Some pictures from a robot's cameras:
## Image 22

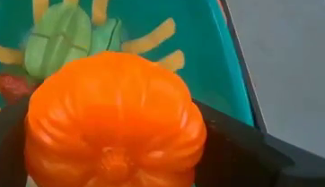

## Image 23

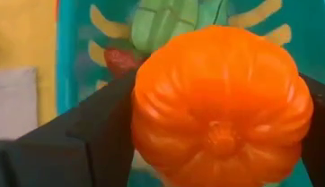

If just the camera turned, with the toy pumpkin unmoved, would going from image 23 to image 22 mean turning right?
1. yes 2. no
1. yes
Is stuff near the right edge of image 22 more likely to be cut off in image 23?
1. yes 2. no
1. yes
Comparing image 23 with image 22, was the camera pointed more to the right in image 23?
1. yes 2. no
2. no
